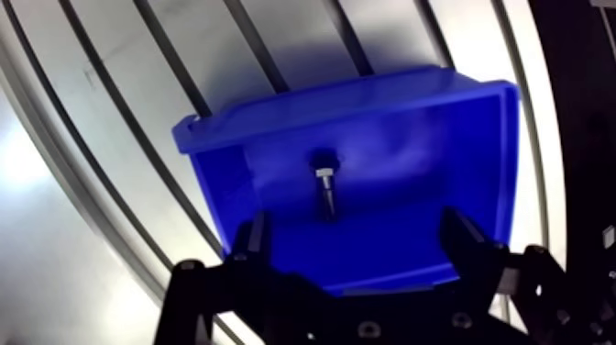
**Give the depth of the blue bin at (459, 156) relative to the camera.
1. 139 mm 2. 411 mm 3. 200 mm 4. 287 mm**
3. 200 mm

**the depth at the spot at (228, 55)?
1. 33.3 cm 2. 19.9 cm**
2. 19.9 cm

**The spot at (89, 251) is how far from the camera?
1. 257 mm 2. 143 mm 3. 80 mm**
1. 257 mm

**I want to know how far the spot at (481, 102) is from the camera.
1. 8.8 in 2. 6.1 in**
2. 6.1 in

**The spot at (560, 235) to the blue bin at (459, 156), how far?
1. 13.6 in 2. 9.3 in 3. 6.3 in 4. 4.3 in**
3. 6.3 in

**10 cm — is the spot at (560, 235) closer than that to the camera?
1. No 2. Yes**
1. No

